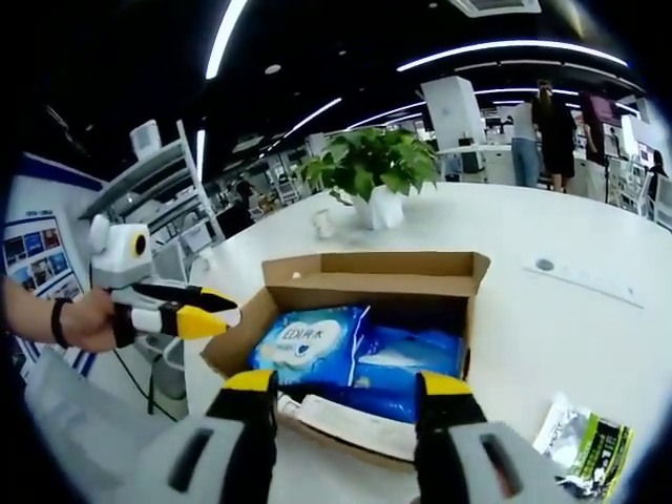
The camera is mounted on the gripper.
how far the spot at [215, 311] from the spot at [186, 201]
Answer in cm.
206.9cm

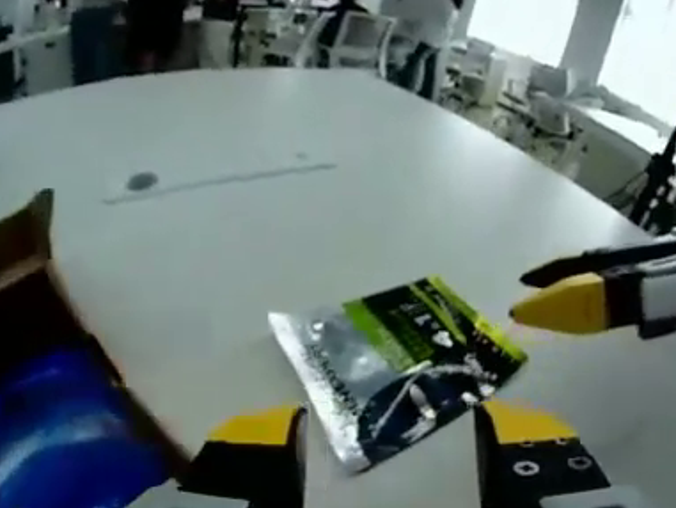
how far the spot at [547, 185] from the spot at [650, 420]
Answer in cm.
44.6cm

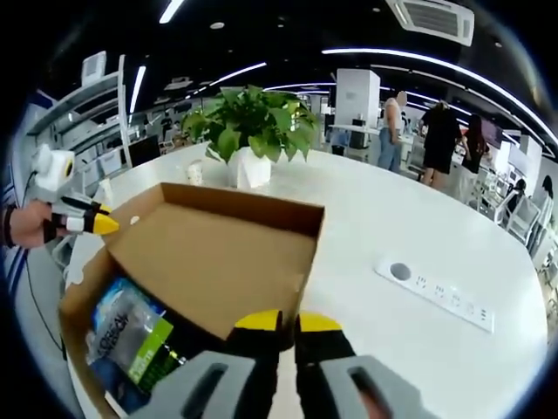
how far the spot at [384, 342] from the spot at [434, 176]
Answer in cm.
258.0cm

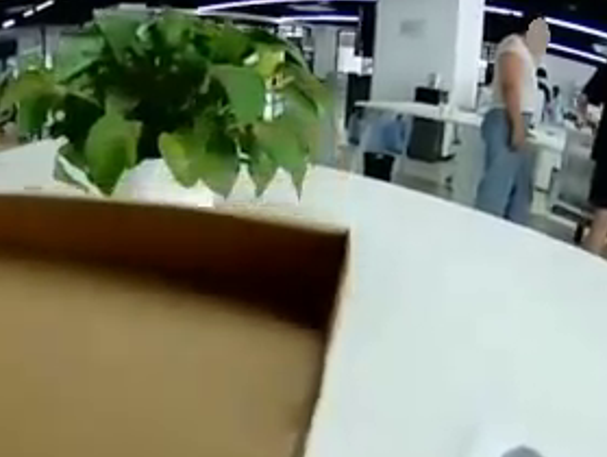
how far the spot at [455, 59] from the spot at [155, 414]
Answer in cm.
549.9cm

